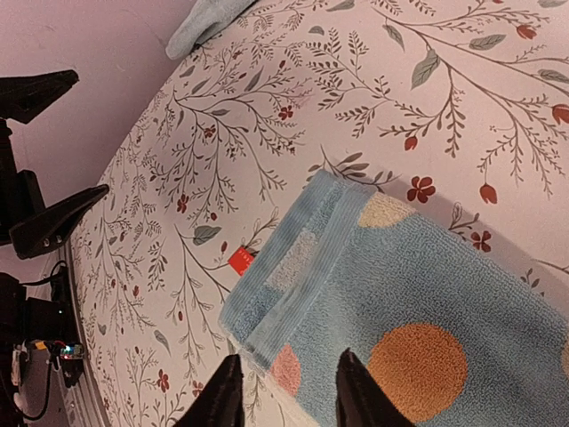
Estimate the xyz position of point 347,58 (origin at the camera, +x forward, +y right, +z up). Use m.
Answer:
(0.221, 0.050, 0.124)

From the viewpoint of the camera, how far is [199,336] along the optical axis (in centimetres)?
21.3

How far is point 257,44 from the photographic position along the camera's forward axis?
0.299 m

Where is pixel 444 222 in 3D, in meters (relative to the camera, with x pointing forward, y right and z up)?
(0.147, 0.084, -0.006)

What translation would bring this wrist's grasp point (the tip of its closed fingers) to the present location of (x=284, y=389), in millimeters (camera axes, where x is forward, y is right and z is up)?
(56, -2, -46)

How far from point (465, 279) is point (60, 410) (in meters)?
0.563

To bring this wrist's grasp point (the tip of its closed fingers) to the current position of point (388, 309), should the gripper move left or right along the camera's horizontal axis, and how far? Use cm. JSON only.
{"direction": "right", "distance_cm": 4.6}

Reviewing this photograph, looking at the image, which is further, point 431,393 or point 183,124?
point 183,124

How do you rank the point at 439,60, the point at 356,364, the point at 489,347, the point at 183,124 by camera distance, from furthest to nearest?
1. the point at 183,124
2. the point at 439,60
3. the point at 489,347
4. the point at 356,364

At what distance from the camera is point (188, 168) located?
11.32 inches

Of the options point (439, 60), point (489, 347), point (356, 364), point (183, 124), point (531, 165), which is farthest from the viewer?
point (183, 124)

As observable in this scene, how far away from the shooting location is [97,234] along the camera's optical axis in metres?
0.370

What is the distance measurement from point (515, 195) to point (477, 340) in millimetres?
78

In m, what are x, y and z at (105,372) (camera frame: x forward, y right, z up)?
(0.272, -0.207, -0.184)

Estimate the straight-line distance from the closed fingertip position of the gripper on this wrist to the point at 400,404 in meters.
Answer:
0.064

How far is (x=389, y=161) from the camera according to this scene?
0.176 m

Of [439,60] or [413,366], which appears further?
[439,60]

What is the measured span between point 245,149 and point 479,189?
0.179 m

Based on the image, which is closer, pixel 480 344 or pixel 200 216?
pixel 480 344

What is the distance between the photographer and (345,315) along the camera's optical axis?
14.2 centimetres

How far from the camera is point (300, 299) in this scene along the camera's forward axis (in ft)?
0.544

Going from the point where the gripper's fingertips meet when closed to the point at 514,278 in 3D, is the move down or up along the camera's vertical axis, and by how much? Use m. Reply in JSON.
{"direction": "up", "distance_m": 0.023}

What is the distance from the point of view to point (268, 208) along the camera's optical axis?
215mm

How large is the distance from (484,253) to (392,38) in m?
0.174

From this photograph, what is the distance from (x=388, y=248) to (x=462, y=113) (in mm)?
100

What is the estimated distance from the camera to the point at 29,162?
1.269 ft

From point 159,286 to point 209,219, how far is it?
0.082 metres
